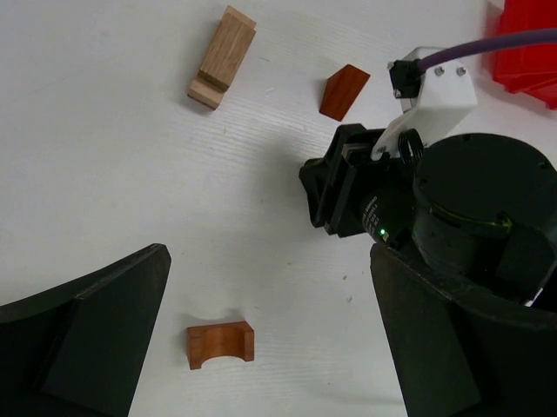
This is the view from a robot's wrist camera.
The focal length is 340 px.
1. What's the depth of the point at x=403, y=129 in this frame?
Approx. 0.23 m.
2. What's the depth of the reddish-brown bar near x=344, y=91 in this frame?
Approx. 0.36 m.
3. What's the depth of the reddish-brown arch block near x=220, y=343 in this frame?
Approx. 0.32 m.
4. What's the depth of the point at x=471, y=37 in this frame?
Approx. 0.45 m.
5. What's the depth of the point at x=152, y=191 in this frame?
Approx. 0.32 m.
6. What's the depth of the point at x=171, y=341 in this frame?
Approx. 0.32 m.
